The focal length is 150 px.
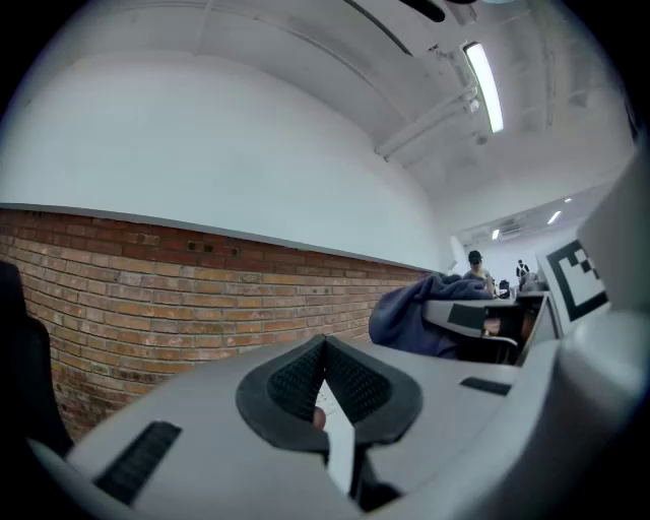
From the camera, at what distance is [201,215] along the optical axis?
0.489m

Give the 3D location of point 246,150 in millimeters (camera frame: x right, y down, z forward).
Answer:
(-410, -567, 644)

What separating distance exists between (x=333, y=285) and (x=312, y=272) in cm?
17.6

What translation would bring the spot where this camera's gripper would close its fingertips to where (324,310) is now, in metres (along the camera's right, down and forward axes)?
(-0.015, 0.252, 0.792)

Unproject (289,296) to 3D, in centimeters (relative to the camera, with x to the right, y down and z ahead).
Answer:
(-19.0, 19.3, 79.3)

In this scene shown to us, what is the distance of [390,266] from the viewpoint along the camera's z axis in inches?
57.28

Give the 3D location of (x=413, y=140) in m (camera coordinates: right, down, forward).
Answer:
(1.046, -1.418, 1.398)

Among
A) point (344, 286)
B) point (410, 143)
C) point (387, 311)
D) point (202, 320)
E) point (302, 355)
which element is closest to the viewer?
point (302, 355)

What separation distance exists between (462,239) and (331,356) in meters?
6.569

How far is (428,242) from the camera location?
2.001m

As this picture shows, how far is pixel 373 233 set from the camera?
3.731 feet

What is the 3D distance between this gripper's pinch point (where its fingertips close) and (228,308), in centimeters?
68.6

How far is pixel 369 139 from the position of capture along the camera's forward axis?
1580 millimetres

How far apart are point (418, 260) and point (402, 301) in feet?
5.784

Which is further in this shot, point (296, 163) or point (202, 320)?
point (296, 163)

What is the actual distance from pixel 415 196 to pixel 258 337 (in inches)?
104.17

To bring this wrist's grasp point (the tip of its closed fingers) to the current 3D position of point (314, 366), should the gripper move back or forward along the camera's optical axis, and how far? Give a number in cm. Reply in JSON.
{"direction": "back", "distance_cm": 1.9}

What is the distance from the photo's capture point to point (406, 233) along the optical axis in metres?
1.551

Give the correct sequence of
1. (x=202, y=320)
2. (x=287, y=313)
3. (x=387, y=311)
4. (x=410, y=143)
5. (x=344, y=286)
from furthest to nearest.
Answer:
(x=410, y=143)
(x=344, y=286)
(x=287, y=313)
(x=202, y=320)
(x=387, y=311)

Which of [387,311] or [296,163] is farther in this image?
[296,163]

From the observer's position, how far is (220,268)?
0.621 meters

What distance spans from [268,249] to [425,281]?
74.6cm

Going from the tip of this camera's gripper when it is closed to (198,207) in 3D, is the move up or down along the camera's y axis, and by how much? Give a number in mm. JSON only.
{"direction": "up", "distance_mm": 260}

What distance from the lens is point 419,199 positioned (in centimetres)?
222.2

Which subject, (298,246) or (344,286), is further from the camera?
(344,286)

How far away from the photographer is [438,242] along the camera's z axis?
242.2cm

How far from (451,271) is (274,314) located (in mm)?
3315
